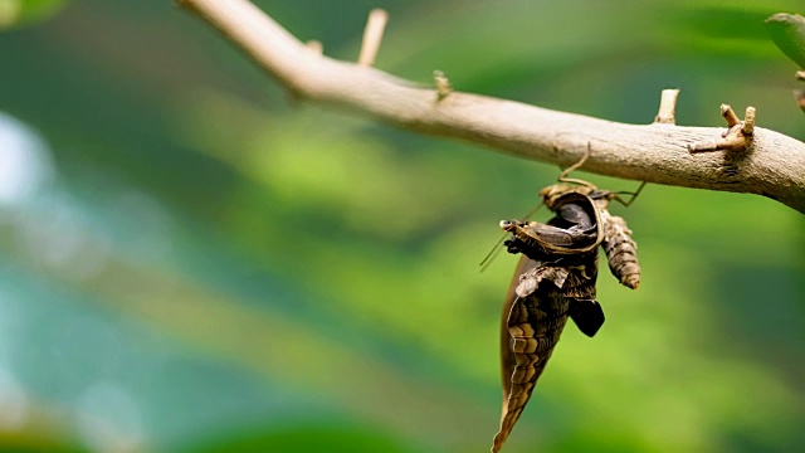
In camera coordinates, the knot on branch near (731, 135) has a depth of 308 mm.
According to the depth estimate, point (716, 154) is 313 mm from the camera.
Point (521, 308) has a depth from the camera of 320 mm.
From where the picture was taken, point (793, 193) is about 304 mm away.
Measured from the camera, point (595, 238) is 326 mm away.
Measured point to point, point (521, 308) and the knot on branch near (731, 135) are 61 mm apart.
